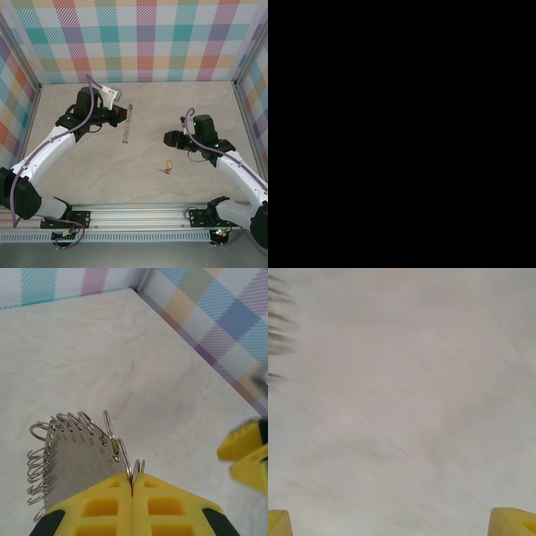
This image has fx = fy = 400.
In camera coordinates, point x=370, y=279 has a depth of 35.1 centimeters.
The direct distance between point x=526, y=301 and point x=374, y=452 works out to 16.0 centimeters.
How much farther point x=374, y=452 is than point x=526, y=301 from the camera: 6.3 centimeters.
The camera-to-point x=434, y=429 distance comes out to 29.2 centimeters.
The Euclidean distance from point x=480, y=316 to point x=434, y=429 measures 8.7 centimeters.
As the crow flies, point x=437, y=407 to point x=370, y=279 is 13.9 centimeters.
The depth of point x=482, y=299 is 28.0 centimeters.
